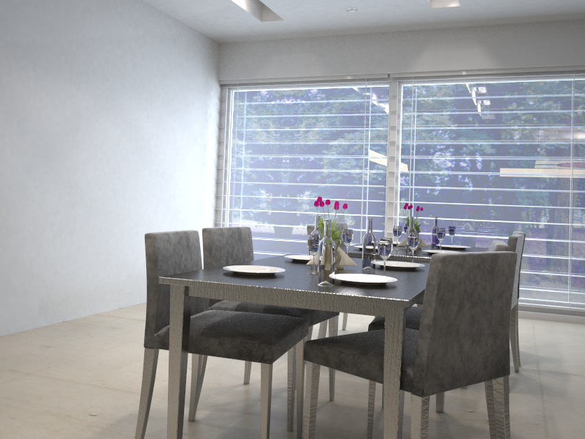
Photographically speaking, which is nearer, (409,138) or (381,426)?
(381,426)

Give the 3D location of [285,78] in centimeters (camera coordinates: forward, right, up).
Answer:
(605, -7, 139)

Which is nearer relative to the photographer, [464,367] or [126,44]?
[464,367]

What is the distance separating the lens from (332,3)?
16.1 feet

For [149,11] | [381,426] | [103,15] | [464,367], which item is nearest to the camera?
[464,367]

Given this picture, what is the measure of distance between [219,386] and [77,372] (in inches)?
28.8

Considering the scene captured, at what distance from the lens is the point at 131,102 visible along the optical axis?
4.91m

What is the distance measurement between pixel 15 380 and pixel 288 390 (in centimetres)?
138

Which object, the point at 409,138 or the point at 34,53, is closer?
the point at 34,53

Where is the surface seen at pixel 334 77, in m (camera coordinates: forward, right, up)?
(5.87, 0.41, 1.36)

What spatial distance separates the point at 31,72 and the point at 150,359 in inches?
102

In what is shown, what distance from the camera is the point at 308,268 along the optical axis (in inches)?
93.7

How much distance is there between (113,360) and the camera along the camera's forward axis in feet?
11.1

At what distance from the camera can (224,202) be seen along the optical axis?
6.40 metres

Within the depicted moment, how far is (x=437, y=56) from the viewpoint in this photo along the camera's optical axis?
550 centimetres

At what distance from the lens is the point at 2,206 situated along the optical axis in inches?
147

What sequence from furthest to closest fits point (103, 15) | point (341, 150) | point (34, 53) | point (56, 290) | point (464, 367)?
point (341, 150) → point (103, 15) → point (56, 290) → point (34, 53) → point (464, 367)

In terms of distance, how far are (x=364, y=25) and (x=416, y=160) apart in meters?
1.32

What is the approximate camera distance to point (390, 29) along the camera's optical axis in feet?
18.2

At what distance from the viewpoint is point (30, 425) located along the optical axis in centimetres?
239

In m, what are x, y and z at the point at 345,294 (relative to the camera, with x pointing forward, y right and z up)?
(1.73, 0.15, -0.21)

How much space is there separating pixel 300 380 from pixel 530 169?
150 inches

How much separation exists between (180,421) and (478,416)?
1390 millimetres
